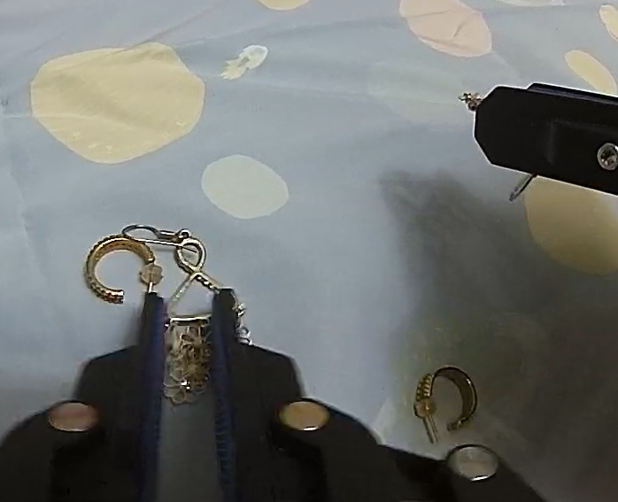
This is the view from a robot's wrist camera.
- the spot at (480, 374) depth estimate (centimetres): 14.4
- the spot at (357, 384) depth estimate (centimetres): 13.3
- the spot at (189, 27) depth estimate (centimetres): 17.8
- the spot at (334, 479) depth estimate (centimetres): 7.3
